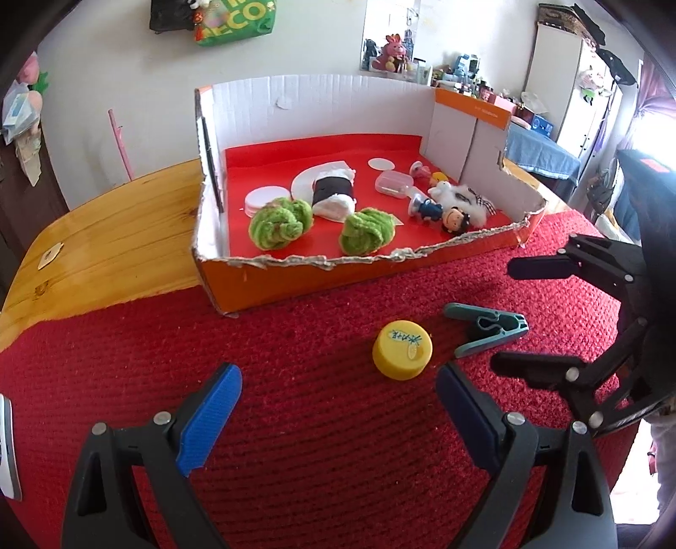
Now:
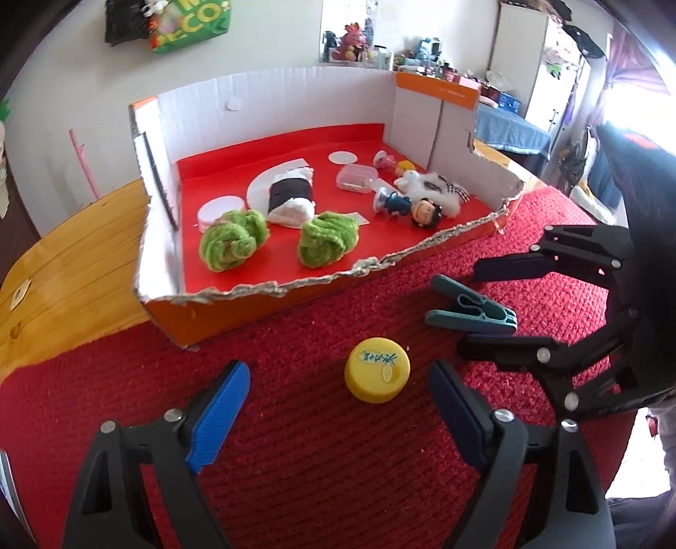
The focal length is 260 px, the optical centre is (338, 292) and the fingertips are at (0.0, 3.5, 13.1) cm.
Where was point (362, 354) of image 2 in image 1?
[391, 333]
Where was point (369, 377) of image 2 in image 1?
[395, 353]
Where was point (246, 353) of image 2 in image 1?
[284, 323]
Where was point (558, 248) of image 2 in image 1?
[580, 254]
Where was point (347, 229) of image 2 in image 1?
[386, 224]
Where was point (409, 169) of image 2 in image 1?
[442, 180]
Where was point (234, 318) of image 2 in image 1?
[278, 290]
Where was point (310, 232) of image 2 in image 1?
[353, 223]
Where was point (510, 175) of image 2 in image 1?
[534, 193]
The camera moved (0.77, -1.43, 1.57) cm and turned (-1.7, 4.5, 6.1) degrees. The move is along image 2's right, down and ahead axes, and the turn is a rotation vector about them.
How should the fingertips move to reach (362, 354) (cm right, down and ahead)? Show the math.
In image 1: (391, 333)
Lens distortion: small
Without the rotation = (391, 333) rotated by (1.7, -4.5, -6.1) degrees = (373, 320)
Parallax in y = 320 − 354 = -34 px
Pixels from centre = 320 − 292 = 28 px
Depth = (focal length × move down − pixels from centre × move ahead) ÷ parallax = (260 × (-1.43) − 28 × 1.57) ÷ (-34) = (-371.8 − 43.96) ÷ (-34) = -415.76 ÷ (-34) = 12.2 cm
Right of the camera = (x − centre x) × depth ÷ focal length = (362 − 338) × 12.2 ÷ 260 = 1.1 cm
Down from the camera = (y − centre y) × depth ÷ focal length = (354 − 292) × 12.2 ÷ 260 = 2.9 cm
From the fingertips = (right, down, depth) − fingertips = (1.1, 2.9, 12.2) − (0.0, 3.5, 13.1) = (1.1, -0.6, -0.9) cm
Between the fingers? yes
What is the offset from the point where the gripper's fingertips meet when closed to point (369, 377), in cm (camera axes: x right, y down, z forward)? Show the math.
In image 1: (395, 353)
Lens distortion: small
Without the rotation = (395, 353) rotated by (1.7, -4.5, -6.1) degrees = (379, 339)
Parallax in y = 339 − 377 = -38 px
Pixels from centre = 339 − 292 = 47 px
Depth = (focal length × move down − pixels from centre × move ahead) ÷ parallax = (260 × (-1.43) − 47 × 1.57) ÷ (-38) = (-371.8 − 73.79) ÷ (-38) = -445.59 ÷ (-38) = 11.7 cm
Right of the camera ≈ 1.4 cm
Down from the camera ≈ 4.0 cm
From the fingertips = (right, down, depth) − fingertips = (1.4, 4.0, 11.7) − (0.0, 3.5, 13.1) = (1.4, 0.5, -1.4) cm
Between the fingers? yes
